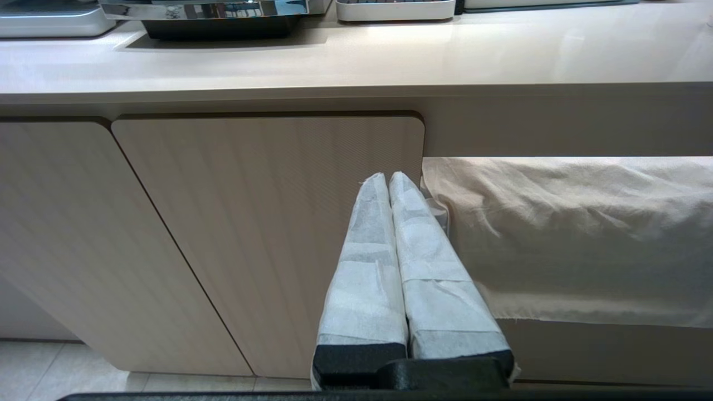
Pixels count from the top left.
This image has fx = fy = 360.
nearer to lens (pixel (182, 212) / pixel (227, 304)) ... Pixel (182, 212).
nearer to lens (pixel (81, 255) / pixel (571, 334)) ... Pixel (81, 255).
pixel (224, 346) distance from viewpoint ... 0.925 m.
